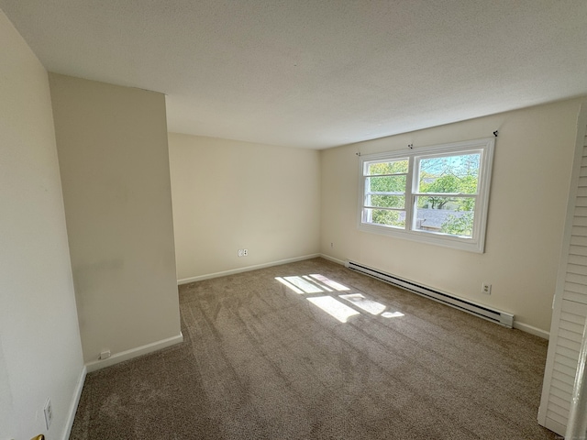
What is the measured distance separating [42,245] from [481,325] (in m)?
3.80

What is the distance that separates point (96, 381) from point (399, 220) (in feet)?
12.7

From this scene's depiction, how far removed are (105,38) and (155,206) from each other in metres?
1.19

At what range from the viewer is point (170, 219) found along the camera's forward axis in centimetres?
220

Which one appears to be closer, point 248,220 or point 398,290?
point 398,290

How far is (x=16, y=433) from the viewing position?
932 mm

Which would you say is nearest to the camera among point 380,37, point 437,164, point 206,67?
point 380,37

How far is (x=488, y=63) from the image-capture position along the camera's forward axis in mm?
1526

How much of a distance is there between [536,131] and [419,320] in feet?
7.30

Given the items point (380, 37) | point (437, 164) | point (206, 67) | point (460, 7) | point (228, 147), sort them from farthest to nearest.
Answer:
point (228, 147), point (437, 164), point (206, 67), point (380, 37), point (460, 7)

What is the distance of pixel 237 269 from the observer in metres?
4.22

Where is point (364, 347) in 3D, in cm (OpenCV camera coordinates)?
(67, 120, 227)

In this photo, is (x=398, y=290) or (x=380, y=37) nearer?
(x=380, y=37)

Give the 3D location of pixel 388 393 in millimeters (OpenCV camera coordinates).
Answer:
(691, 1265, 1758)

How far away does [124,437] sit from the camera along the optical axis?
4.79ft

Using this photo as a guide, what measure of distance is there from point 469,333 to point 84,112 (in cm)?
395

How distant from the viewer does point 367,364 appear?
6.75 ft

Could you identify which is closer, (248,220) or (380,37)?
(380,37)

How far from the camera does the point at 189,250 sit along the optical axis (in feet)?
12.2

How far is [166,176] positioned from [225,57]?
1.14m

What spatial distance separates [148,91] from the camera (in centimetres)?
199

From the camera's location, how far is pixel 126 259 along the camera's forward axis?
80.0 inches

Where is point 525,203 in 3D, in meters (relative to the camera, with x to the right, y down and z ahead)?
(2.34, -0.16, 2.45)
